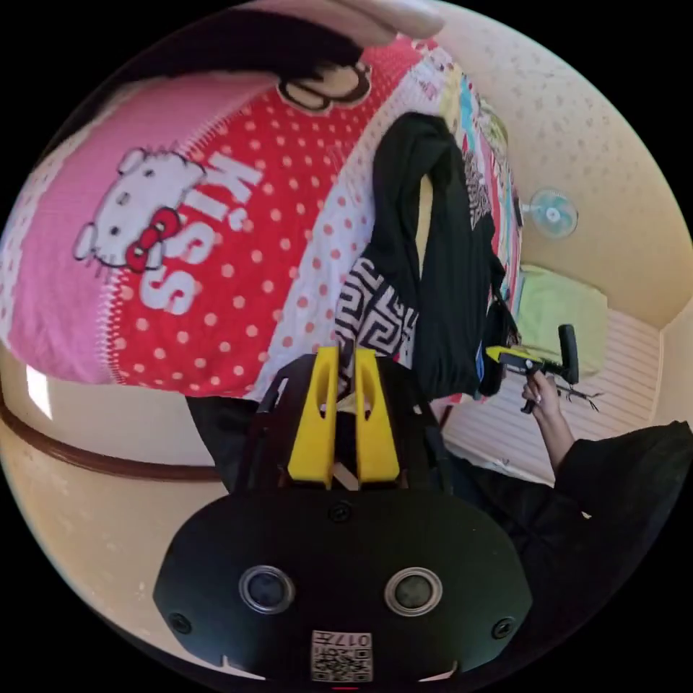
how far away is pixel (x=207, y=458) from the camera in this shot 84.5 centimetres
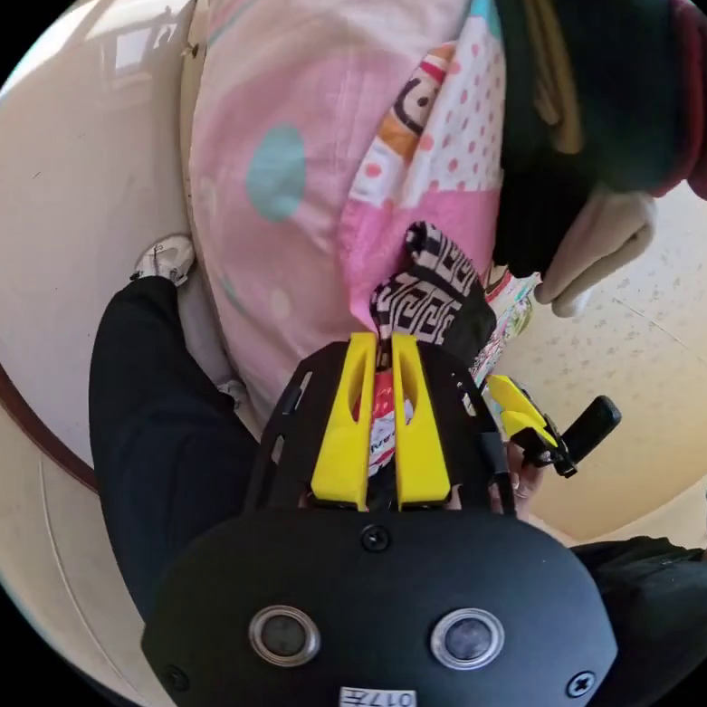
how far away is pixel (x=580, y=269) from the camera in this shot 19.7 centimetres
